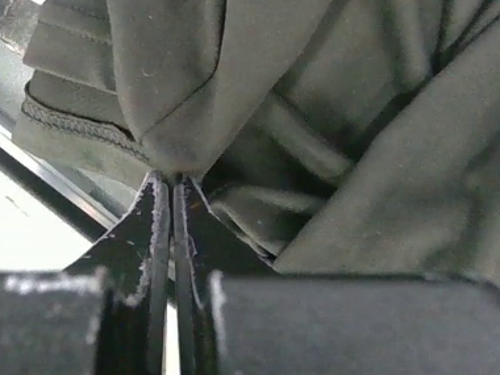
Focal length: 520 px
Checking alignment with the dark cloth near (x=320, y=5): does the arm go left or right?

Going by the photo, right.

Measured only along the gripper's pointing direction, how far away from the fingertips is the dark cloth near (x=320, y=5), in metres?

The dark cloth near (x=320, y=5): 0.027 m.

